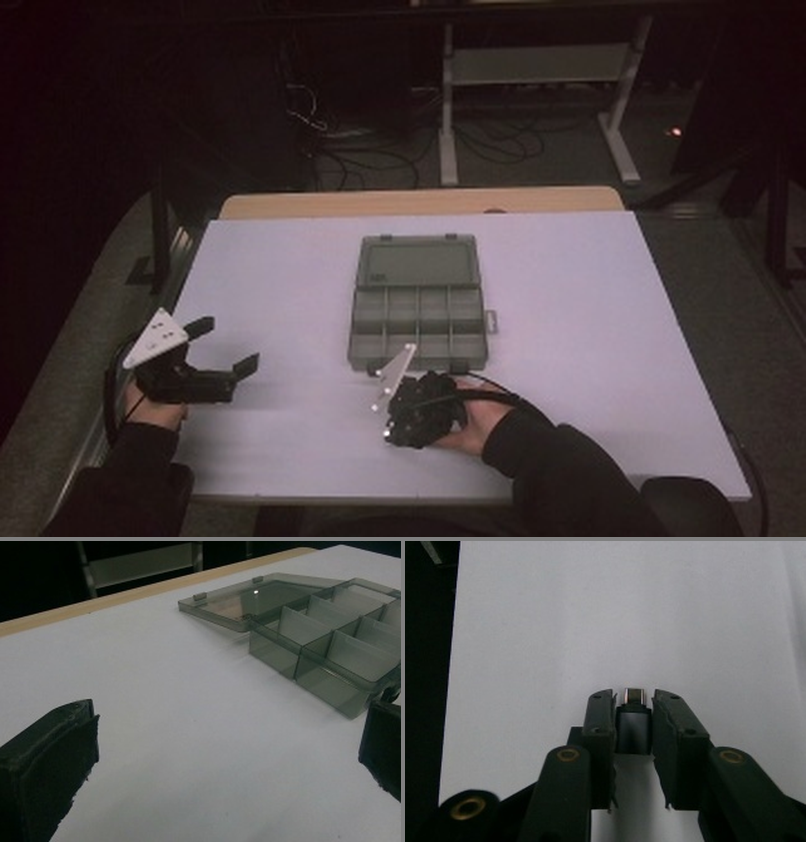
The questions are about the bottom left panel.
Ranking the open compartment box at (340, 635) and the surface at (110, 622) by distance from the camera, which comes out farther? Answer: surface at (110, 622)
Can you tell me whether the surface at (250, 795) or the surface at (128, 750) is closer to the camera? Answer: surface at (250, 795)
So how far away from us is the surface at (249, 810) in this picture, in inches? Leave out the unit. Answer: 6.8
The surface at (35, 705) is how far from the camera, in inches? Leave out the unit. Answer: 9.9
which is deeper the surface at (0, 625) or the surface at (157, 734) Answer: surface at (0, 625)
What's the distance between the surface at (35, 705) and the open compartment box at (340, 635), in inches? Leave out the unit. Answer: 11.4
